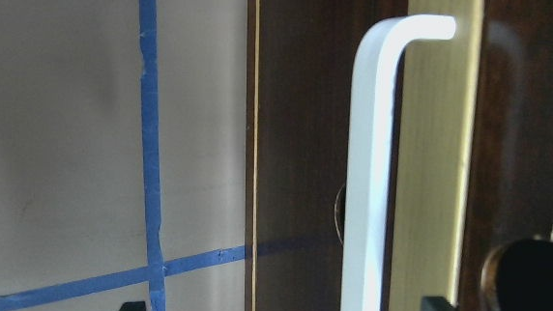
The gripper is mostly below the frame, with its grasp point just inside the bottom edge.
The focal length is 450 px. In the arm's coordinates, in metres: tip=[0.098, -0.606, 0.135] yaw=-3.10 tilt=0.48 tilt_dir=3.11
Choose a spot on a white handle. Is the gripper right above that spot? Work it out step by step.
White handle: pixel (386, 40)
Going straight down, the gripper lands at: (166, 213)
Offset right in the image ~ 0.024 m
Offset up in the image ~ 0.092 m
Image right, in the arm's axes = (cos(yaw), sin(yaw)) = (cos(-3.10), sin(-3.10)) = (-0.999, -0.042)
Image up, in the arm's axes = (-sin(yaw), cos(yaw)) = (0.042, -0.999)
Move = offset right * image right + offset up * image up = 0.024 * (-0.999, -0.042) + 0.092 * (0.042, -0.999) = (-0.020, -0.093) m
Target = tip + move = (0.098, -0.606) + (-0.020, -0.093) = (0.078, -0.699) m
Length of the move = sqrt((-0.020)**2 + (-0.093)**2) = 0.095 m
Lined up (within 0.02 m)? 0.095 >= 0.02, so no
